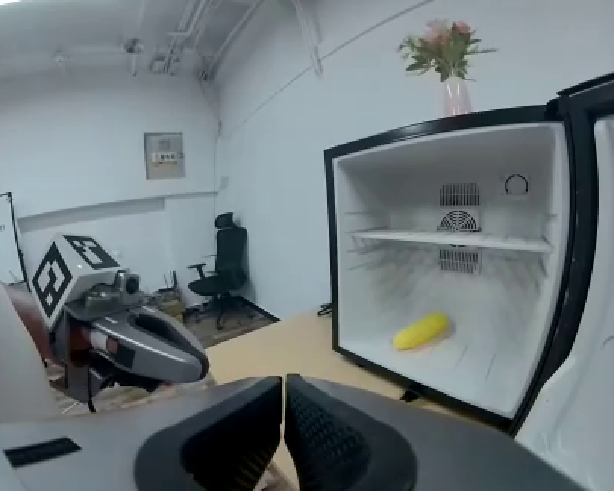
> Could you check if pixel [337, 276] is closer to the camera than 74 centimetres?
Yes
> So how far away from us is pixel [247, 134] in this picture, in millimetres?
Roughly 2119 millimetres
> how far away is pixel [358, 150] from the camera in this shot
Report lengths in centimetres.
Roughly 40.4 centimetres
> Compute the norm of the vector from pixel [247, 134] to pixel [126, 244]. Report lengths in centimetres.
Roughly 175.4 centimetres
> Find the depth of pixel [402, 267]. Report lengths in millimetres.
Roughly 592 millimetres
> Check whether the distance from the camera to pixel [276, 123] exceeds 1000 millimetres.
Yes
